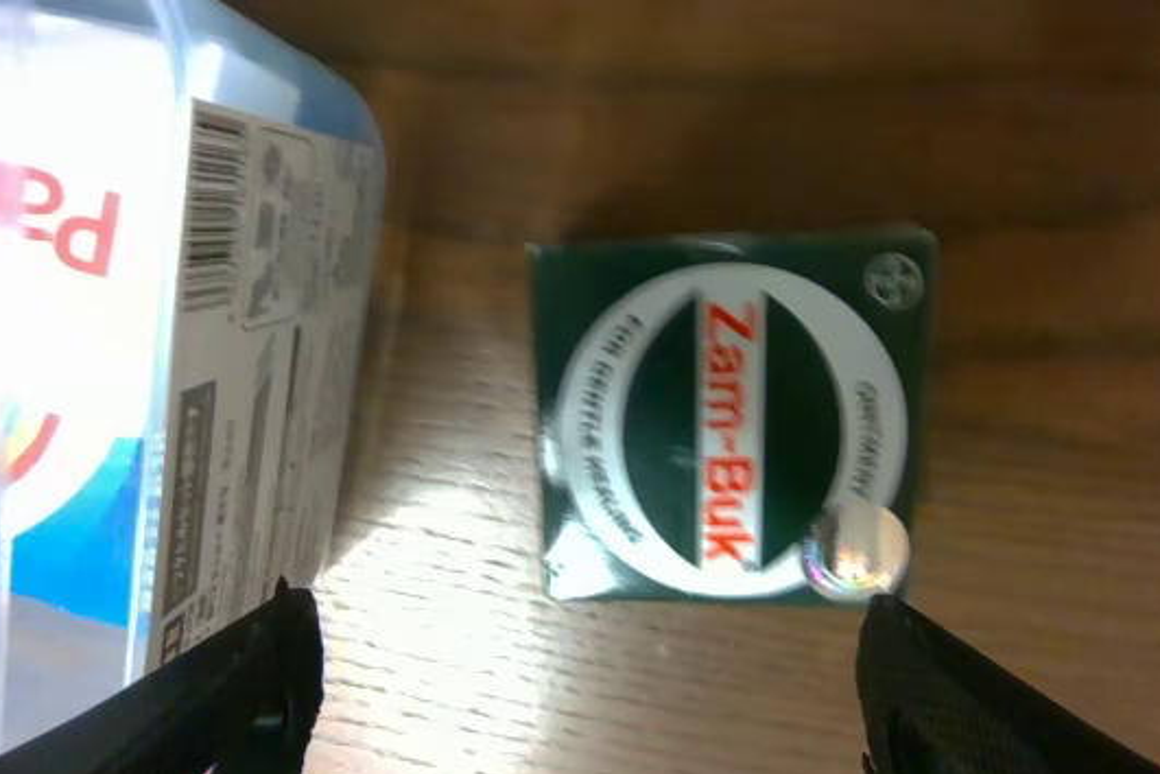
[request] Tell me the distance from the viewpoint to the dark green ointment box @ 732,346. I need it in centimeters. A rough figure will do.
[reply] I'd estimate 11 centimeters.
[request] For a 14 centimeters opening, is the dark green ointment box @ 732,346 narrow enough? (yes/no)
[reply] yes
